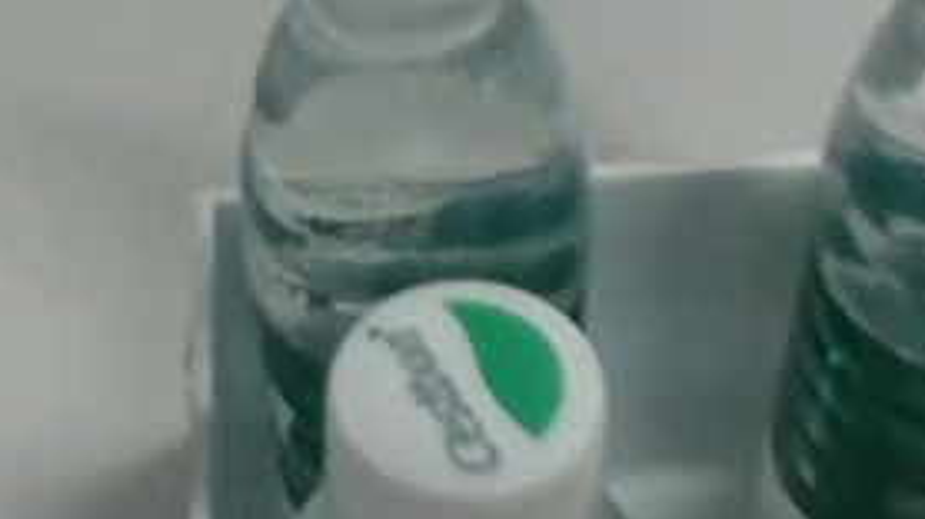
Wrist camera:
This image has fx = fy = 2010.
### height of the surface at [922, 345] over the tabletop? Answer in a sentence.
Its height is 98 mm.

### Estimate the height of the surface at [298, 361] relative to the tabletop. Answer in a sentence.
It's 93 mm up.

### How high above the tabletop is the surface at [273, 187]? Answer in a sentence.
It's 131 mm up.

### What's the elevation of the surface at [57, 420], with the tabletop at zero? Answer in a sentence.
It's 0 mm up.

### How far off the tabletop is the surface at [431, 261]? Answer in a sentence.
Its height is 122 mm.

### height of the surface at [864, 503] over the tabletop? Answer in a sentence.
Its height is 52 mm.

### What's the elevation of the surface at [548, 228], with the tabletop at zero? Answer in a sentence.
Its height is 115 mm.

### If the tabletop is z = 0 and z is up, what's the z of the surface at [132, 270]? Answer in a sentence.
It's 0 mm up.

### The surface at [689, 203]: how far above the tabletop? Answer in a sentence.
It's 71 mm up.

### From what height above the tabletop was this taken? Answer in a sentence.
It's 371 mm up.

